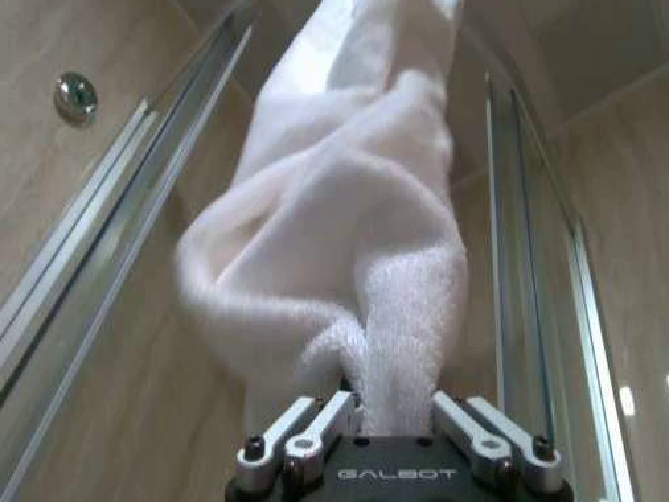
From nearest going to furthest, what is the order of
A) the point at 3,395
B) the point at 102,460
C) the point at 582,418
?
the point at 3,395
the point at 582,418
the point at 102,460

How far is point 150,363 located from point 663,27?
4.838ft

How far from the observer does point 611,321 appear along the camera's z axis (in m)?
0.900

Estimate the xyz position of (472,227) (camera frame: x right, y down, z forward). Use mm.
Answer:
(448, -58, 1364)

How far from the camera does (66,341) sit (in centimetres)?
53.5

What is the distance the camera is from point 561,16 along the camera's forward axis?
3.747ft

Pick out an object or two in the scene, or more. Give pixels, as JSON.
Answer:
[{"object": "white towel", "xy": [331, 227]}]

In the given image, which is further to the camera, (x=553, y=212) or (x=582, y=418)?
(x=553, y=212)

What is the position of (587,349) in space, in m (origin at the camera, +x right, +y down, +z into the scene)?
(0.525, 0.153, 0.855)

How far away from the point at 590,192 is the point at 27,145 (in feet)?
4.480

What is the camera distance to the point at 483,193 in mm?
1411

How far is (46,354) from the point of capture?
529 mm

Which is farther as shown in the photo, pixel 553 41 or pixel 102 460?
pixel 553 41

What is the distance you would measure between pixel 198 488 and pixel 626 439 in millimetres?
933

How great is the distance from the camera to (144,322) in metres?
1.070

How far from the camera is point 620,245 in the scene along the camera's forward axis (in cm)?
97.1

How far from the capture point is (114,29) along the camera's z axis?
47.63 inches

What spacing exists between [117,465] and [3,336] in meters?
0.299
